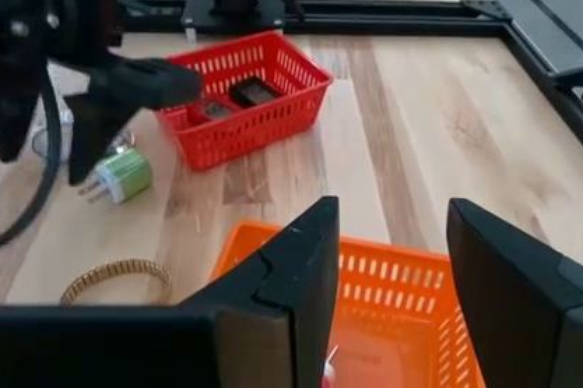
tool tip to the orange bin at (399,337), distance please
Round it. 22 cm.
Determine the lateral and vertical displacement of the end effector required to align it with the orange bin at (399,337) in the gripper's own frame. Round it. Right: 2 cm / down: 17 cm.
